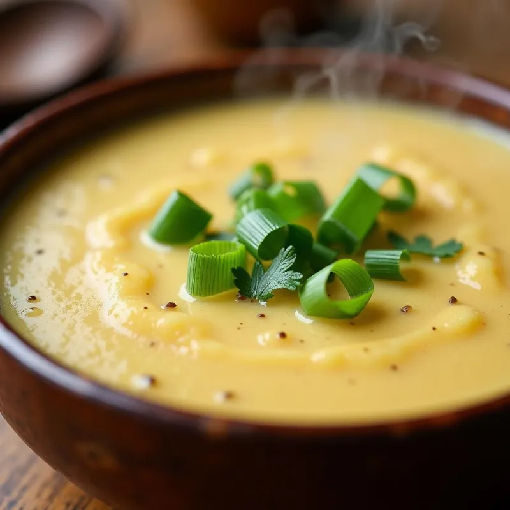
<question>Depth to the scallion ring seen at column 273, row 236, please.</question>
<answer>0.298 m</answer>
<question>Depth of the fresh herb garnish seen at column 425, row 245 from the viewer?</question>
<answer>0.310 m</answer>
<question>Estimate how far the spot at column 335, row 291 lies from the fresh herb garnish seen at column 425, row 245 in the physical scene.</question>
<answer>0.031 m</answer>
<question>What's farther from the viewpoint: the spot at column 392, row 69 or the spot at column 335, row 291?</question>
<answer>the spot at column 392, row 69</answer>
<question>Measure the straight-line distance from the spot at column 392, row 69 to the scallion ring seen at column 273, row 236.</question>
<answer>0.102 m</answer>
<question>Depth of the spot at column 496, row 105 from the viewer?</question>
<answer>0.357 m</answer>
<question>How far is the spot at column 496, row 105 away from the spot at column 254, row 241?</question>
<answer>0.102 m</answer>
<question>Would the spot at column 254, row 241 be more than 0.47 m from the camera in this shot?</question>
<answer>no</answer>
